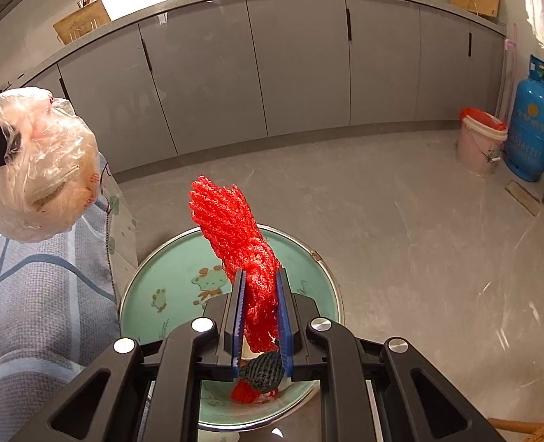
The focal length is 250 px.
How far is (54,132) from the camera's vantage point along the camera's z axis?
74 mm

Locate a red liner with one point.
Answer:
[484, 118]

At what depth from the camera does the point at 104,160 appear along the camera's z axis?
46.9 cm

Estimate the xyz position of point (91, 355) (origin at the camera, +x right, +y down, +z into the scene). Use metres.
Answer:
(-0.138, 0.107, 0.140)

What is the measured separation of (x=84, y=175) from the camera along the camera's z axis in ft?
0.281

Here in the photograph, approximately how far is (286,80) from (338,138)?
399mm

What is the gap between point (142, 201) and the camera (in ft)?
3.352

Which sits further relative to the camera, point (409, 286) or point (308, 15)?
point (308, 15)

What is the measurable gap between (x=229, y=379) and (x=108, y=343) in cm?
17.5

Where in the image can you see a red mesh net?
[234, 232]

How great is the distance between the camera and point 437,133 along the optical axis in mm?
1189

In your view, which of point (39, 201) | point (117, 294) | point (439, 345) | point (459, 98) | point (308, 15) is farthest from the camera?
point (459, 98)

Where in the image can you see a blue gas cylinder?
(533,117)

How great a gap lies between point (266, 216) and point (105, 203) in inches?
23.79

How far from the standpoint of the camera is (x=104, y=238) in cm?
27.9

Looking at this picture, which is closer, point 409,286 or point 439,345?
point 439,345

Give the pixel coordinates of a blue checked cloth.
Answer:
(31, 294)

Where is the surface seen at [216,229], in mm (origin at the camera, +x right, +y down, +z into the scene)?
(-33, 5, 148)

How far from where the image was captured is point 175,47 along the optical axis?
0.761 metres

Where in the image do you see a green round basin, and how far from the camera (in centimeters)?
[298, 257], 26.5 centimeters

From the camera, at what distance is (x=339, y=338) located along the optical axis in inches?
2.76

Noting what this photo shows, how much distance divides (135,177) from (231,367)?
1.309 meters
